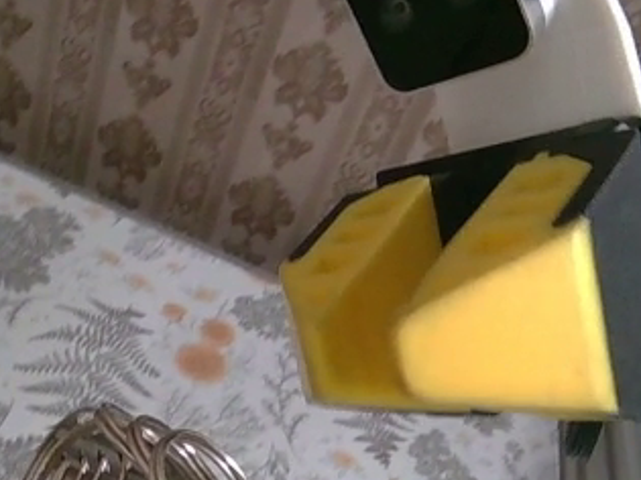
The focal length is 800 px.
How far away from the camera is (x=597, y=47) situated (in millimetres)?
194

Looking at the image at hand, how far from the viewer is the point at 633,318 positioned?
0.492ft

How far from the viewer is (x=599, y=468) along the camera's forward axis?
0.68 m

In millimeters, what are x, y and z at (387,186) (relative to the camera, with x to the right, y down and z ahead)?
(16, -13, 196)

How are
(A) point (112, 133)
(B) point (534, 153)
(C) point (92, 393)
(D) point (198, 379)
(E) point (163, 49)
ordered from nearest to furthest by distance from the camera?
(B) point (534, 153) < (C) point (92, 393) < (D) point (198, 379) < (E) point (163, 49) < (A) point (112, 133)

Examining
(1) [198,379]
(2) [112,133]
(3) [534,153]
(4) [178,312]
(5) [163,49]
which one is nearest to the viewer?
(3) [534,153]

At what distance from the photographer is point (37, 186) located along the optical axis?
0.71 m

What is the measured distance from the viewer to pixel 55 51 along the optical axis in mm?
742

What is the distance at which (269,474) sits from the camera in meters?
0.55

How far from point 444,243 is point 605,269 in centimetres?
5.5

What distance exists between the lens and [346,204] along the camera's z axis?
0.20 meters

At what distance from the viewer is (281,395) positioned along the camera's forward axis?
0.61 m

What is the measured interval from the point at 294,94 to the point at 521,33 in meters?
0.53

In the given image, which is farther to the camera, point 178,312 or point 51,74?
point 51,74

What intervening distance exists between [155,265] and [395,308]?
53.7cm

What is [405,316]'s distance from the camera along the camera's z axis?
0.14 m

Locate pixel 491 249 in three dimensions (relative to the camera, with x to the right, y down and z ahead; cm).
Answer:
(3.0, 0.2, 14.4)

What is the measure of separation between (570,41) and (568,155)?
0.123ft

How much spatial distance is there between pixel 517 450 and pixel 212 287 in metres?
0.29

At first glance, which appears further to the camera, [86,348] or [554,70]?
[86,348]

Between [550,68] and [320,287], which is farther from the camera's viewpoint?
[550,68]

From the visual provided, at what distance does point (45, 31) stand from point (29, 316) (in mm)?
295

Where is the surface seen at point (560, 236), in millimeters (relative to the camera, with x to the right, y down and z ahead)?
(40, 0, 137)
